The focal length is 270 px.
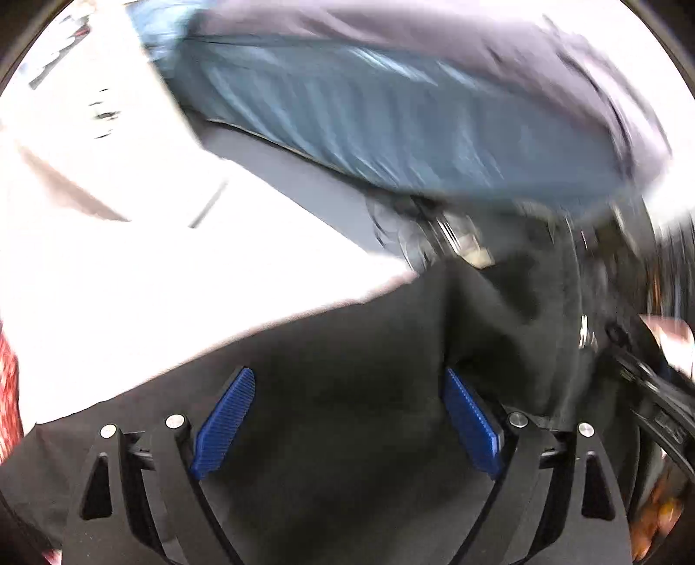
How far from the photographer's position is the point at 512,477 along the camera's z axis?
4.1 cm

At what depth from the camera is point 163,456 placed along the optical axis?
0.154 feet

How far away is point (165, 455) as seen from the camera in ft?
0.155

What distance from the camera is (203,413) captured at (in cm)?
7.0

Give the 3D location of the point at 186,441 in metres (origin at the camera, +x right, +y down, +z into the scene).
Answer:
(-0.048, 0.045, 0.060)

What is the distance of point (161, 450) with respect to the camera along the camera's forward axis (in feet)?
0.160

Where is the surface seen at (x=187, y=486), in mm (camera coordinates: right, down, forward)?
(-35, 43, 39)

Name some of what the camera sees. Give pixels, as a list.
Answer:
- black jacket [391, 391]

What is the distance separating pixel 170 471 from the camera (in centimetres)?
4.2

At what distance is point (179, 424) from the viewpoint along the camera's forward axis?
6.1cm

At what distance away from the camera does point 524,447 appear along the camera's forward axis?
0.165 feet
